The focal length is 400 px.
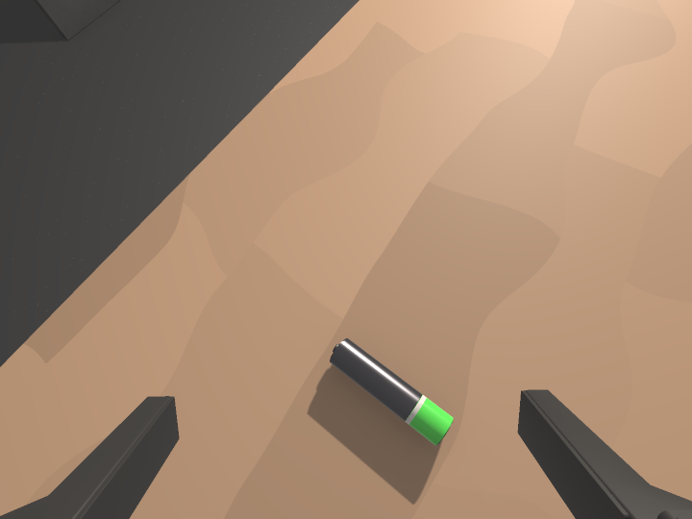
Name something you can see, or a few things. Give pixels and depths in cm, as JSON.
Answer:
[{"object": "battery", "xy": [391, 391], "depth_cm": 13.0}]

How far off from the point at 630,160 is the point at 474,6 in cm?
11.9

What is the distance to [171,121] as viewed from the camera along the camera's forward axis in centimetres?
138.4

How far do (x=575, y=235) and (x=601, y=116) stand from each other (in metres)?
0.065

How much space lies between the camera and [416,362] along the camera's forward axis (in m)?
0.143

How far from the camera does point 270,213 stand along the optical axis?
17.3 cm

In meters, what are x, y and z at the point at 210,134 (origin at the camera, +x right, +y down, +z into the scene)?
(-0.460, -0.424, 1.349)

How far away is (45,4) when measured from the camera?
147.3 centimetres

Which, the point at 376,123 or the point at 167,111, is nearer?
the point at 376,123

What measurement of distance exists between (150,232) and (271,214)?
0.053 m

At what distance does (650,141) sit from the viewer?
175 mm

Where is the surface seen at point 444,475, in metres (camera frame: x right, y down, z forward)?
(0.032, 0.069, 0.128)

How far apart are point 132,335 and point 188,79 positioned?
1.560 metres

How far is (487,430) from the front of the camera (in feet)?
0.436

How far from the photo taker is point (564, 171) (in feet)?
0.564

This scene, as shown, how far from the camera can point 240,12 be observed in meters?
1.600

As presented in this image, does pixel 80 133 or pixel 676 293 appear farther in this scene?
pixel 80 133

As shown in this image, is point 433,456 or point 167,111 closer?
point 433,456
